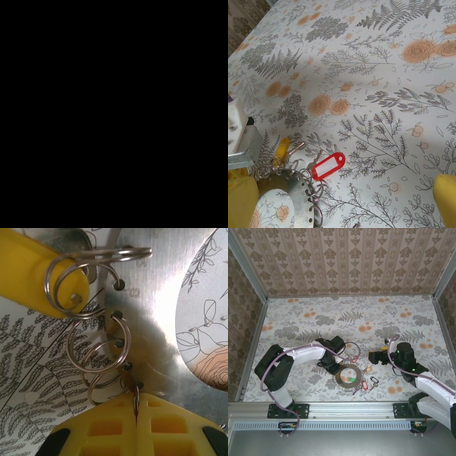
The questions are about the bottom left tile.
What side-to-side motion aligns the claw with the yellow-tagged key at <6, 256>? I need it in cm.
Maybe 4 cm to the left.

